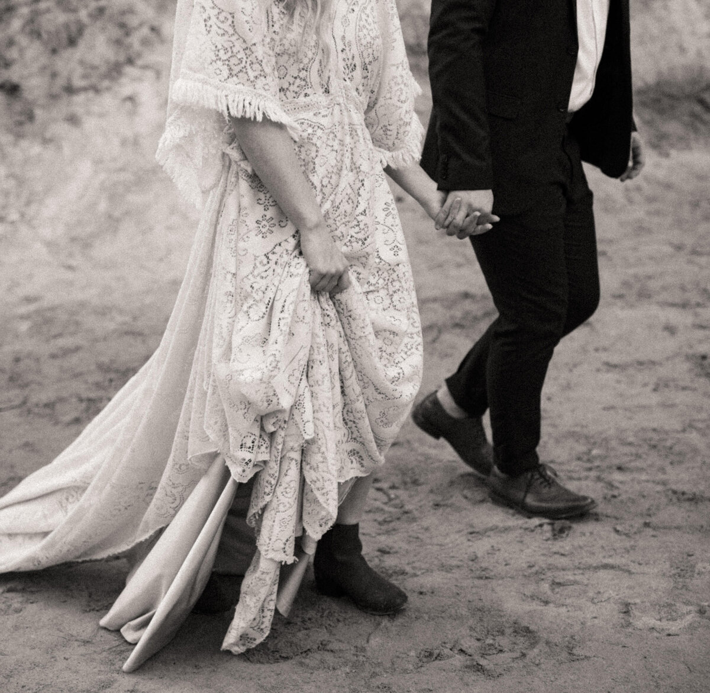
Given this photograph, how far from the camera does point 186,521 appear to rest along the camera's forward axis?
2439mm

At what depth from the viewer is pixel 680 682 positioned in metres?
2.39

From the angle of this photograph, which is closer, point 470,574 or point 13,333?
point 470,574

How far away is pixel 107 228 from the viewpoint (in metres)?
5.77

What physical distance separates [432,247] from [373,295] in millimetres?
3331

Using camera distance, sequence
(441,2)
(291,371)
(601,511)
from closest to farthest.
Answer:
(291,371)
(441,2)
(601,511)

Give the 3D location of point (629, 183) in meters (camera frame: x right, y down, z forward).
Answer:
(1.74, -1.03, 6.50)

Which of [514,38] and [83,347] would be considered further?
[83,347]

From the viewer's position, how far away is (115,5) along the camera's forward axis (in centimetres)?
665

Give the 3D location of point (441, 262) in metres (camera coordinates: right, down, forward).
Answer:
(0.47, -0.46, 5.61)

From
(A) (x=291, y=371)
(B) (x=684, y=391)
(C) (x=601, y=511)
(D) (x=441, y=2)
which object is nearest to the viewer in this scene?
(A) (x=291, y=371)

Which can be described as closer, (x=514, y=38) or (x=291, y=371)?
(x=291, y=371)

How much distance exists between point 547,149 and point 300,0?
98 centimetres

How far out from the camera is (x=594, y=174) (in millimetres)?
6605

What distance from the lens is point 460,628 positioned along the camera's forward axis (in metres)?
2.68

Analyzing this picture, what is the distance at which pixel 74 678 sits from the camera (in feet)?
7.89

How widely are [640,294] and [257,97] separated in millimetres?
3377

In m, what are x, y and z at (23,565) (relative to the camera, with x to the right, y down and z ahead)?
(-0.91, 0.60, 2.80)

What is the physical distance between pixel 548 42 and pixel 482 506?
4.87ft

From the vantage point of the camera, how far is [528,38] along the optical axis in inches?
111

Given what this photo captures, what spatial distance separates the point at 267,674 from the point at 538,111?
5.50 ft

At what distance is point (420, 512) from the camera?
3.39 meters

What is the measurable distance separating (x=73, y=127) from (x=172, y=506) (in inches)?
168
